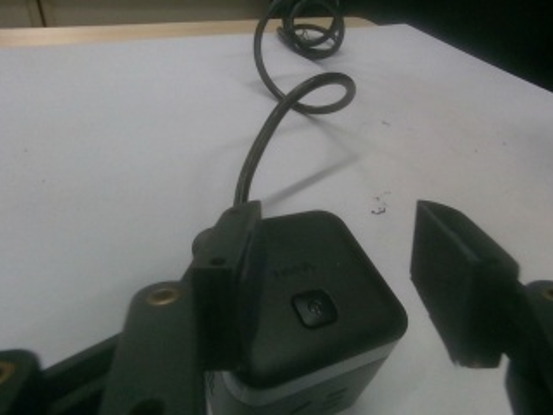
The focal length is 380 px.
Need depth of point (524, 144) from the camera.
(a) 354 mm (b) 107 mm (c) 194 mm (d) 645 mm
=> a
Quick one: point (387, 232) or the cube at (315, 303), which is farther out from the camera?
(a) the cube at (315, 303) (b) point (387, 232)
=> b
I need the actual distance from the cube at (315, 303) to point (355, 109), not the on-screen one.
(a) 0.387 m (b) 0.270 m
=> b
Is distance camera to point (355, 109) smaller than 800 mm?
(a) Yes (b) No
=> a
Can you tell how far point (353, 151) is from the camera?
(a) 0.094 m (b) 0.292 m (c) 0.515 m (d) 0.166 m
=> b
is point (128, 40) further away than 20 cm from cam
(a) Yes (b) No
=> a
